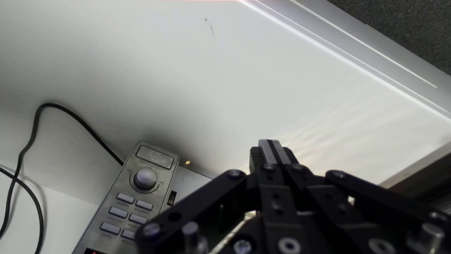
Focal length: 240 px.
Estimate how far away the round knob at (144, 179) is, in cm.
33.8
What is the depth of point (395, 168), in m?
0.413
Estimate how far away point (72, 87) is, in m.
0.384
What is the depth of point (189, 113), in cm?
38.9
